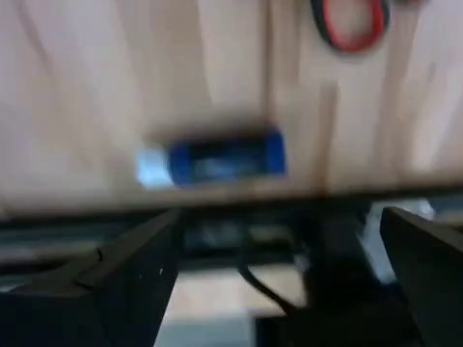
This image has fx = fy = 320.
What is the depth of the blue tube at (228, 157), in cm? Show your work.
Actual size ≈ 7.5 cm
Edge pixels: (167, 165), (284, 151)
Size in pixels = √((284 - 167)² + (165 - 151)²) = 118 px
Depth = focal length · actual size / size in pixels = 320 · 7.5 / 118 = 20.3 cm
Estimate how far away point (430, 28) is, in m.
0.191
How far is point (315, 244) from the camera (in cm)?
24.4
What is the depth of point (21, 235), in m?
0.242
